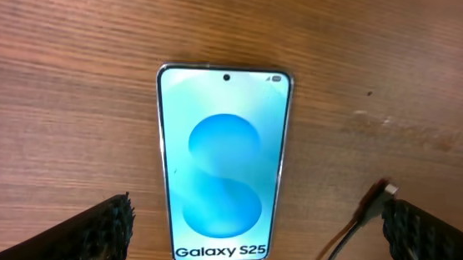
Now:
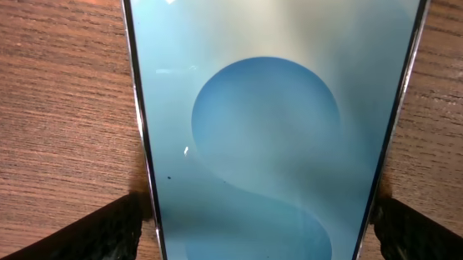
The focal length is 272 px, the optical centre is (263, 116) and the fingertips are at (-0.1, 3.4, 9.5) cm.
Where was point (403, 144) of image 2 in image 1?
[292, 148]
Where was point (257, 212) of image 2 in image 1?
[219, 188]
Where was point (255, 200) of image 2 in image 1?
[217, 181]
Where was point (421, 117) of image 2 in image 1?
[299, 135]
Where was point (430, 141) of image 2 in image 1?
[305, 146]
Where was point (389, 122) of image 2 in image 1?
[282, 139]
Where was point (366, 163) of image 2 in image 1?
[273, 159]
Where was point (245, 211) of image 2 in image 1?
[212, 187]
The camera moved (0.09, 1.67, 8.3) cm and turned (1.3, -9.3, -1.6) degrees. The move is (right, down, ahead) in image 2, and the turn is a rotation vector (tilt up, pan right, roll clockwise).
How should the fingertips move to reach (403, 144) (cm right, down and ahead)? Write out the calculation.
Match in image 1: (292, 148)
Lens distortion: small
With the camera's turn undone = (292, 148) rotated by (-1.3, 9.3, 1.6) degrees = (337, 157)
Shift in x = 337 - 403 = -66 px
Pixels from centre = 337 - 263 = 74 px
Depth = (focal length · move right - pixels from centre · move ahead) / shift = (272 · 0.09 - 74 · 8.3) / (-66) = (24.48 - 614.2) / (-66) = -589.72 / (-66) = 8.9 cm
Right of the camera = (x - centre x) · depth / focal length = (403 - 263) · 8.9 / 272 = 4.6 cm
Down from the camera = (y - centre y) · depth / focal length = (144 - 116) · 8.9 / 272 = 0.9 cm
From the fingertips = (right, down, depth) - fingertips = (4.6, 0.9, 8.9) - (-0.1, 3.4, 9.5) = (4.7, -2.5, -0.6) cm
Between the fingers? no
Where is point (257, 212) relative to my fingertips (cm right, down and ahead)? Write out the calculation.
Match in image 1: (219, 188)
Lens distortion: small
With the camera's turn undone = (219, 188) rotated by (-1.3, 9.3, 1.6) degrees = (261, 193)
Shift in y = 193 - 212 = -19 px
Pixels from centre = 193 - 116 = 77 px
Depth = (focal length · move down - pixels from centre · move ahead) / shift = (272 · 1.67 - 77 · 8.3) / (-19) = (454.24 - 639.1) / (-19) = -184.86 / (-19) = 9.7 cm
Right of the camera = (x - centre x) · depth / focal length = (257 - 263) · 9.7 / 272 = -0.2 cm
Down from the camera = (y - centre y) · depth / focal length = (212 - 116) · 9.7 / 272 = 3.4 cm
From the fingertips = (right, down, depth) - fingertips = (-0.2, 3.4, 9.7) - (-0.1, 3.4, 9.5) = (-0.1, 0.0, 0.2) cm
Between the fingers? yes
